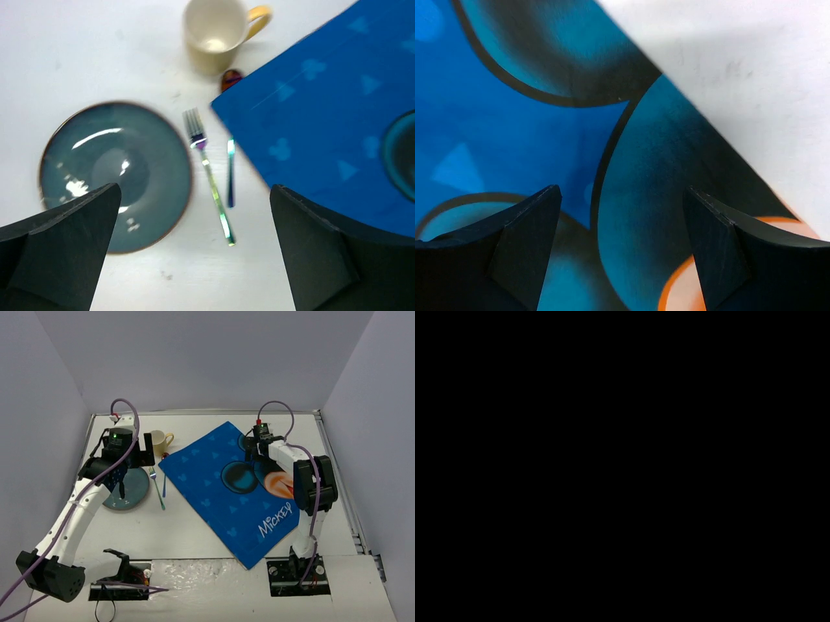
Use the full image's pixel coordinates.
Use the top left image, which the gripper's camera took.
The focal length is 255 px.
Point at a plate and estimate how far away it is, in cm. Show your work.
Pixel: (116, 175)
Edges: (56, 129), (181, 217)
Span in the image = sqrt((181 - 56)^2 + (217 - 129)^2) = 153 px
Physical span ≈ 21.2 cm
Distance from the camera = focal length * physical span / span in the image = 255 * 21.2 / 153 = 35.3 cm
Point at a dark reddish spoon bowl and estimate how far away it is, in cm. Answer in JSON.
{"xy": [230, 78], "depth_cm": 37.3}
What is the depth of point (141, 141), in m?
0.372
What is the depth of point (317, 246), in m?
0.088
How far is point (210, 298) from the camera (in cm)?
37.0
